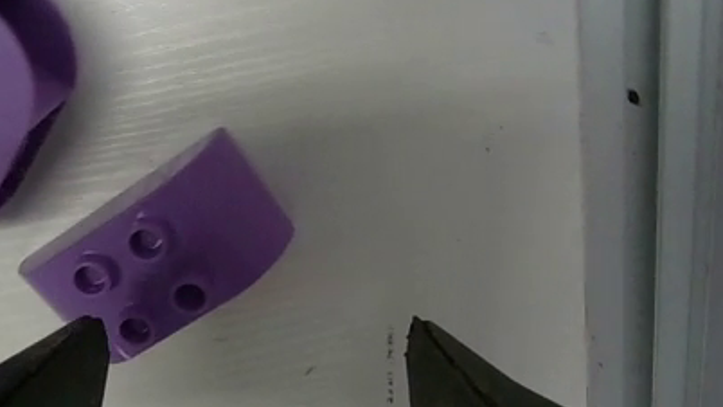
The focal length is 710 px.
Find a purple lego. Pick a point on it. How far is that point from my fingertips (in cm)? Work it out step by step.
Where the fingertips would meet: at (254, 337), depth ≈ 14.9 cm
Purple lego: at (178, 244), depth ≈ 15.8 cm
Forward = object depth - fingertip depth = 15.8 - 14.9 = 0.9 cm
Right of the fingertips ≈ -1.7 cm
Down from the fingertips ≈ -2.0 cm
Straight-line distance = √(forward² + right² + down²) = √(0.9² + (-1.7)² + (-2.0)²) = 2.8 cm
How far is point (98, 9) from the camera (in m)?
0.15
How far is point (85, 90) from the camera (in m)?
0.16
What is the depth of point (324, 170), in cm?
17.1
